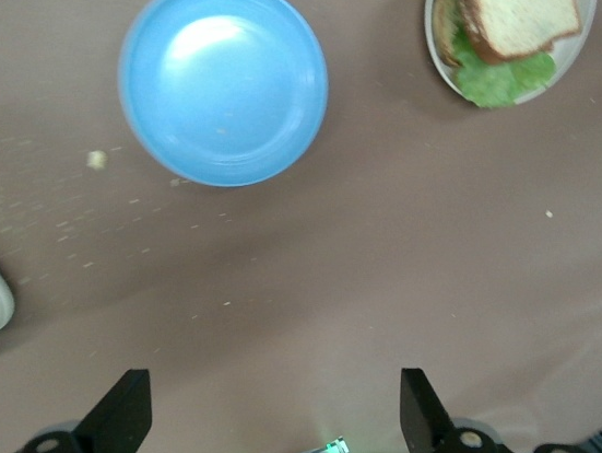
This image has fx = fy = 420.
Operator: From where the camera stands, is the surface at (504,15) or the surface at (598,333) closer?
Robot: the surface at (504,15)
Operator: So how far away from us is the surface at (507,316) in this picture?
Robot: 0.642 m
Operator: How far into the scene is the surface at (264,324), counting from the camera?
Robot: 0.563 m
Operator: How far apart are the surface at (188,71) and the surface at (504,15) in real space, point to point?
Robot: 0.312 m
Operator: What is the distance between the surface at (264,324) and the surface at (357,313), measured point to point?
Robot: 0.128 m
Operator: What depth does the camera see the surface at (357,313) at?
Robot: 0.585 m
